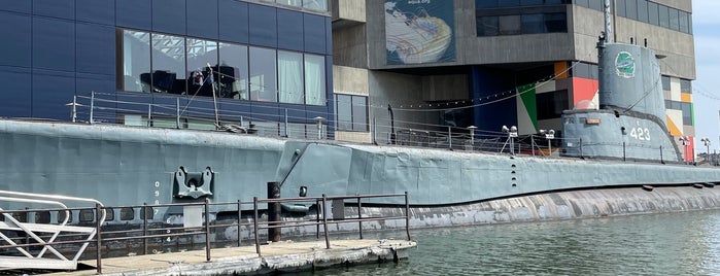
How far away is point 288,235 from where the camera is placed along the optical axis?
22.1m

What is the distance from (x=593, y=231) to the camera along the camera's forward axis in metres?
24.2

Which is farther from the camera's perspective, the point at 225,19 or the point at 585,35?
the point at 585,35

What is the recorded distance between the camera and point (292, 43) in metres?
33.6

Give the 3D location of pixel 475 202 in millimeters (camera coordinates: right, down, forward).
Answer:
(4147, 2314, 27297)

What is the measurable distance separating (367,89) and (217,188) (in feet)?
97.4

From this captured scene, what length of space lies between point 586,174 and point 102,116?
19.2 meters

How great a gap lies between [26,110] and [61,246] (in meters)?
8.74

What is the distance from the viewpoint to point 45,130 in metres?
18.0

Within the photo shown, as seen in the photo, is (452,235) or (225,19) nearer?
(452,235)

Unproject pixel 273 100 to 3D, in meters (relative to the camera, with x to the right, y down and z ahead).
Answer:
(-3.77, -1.64, 33.12)

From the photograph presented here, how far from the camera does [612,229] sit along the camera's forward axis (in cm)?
2489

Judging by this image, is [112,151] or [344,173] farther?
[344,173]

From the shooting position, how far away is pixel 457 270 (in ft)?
51.6

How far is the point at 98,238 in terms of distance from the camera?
12781mm

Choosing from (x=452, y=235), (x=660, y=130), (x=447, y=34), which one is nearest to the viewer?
(x=452, y=235)

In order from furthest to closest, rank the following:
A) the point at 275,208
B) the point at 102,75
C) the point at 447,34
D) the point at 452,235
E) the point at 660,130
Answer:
the point at 447,34
the point at 660,130
the point at 102,75
the point at 452,235
the point at 275,208

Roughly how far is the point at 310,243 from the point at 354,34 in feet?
117

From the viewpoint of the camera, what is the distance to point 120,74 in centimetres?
2759

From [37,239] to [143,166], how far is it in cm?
658

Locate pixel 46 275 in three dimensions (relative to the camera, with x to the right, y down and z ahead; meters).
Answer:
(-5.43, 2.39, 13.17)

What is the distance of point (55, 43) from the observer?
1027 inches

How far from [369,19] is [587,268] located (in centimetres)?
3699
